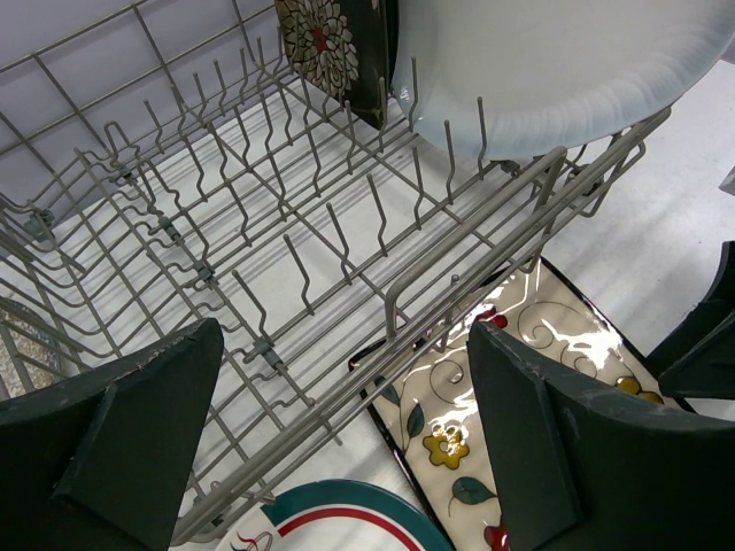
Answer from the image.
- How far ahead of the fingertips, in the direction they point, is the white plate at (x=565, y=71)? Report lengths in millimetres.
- Around 272mm
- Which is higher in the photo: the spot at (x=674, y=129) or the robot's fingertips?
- The spot at (x=674, y=129)
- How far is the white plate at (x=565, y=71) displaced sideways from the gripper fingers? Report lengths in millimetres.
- 167mm right
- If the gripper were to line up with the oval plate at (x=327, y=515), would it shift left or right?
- Left
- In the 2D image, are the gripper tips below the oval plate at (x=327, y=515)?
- No
